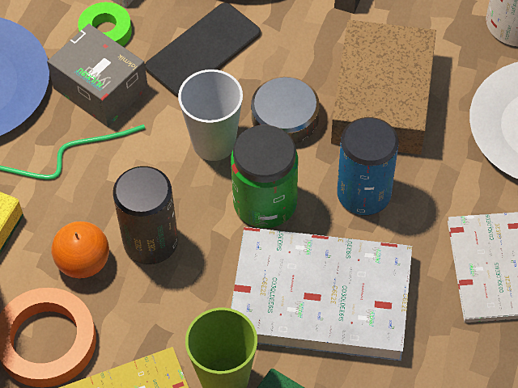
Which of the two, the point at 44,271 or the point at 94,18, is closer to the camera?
the point at 44,271

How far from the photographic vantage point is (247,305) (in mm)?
1532

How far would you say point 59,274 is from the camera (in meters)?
1.586

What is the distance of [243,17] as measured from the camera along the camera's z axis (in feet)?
5.798

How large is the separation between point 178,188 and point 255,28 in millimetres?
256

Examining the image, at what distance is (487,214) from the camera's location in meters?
1.608

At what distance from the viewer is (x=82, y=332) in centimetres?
152.1

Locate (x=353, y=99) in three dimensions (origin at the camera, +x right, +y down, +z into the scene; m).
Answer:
(0.115, -0.116, 1.642)

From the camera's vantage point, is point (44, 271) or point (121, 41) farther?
point (121, 41)

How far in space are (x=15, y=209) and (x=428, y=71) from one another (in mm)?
531

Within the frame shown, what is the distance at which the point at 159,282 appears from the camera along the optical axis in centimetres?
157.9

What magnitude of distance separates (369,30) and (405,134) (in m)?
0.154

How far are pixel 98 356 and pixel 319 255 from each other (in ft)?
0.916

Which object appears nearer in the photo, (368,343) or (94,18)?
(368,343)

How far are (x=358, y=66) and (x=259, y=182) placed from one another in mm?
236

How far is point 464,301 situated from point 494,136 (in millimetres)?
234

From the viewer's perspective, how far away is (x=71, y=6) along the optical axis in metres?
1.791

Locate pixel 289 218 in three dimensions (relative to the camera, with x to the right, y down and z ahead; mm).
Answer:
(37, 30, 1621)

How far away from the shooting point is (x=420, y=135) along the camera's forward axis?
162.8 centimetres

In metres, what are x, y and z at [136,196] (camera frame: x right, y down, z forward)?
(-0.137, 0.003, 1.497)

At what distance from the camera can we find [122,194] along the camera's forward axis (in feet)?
4.917
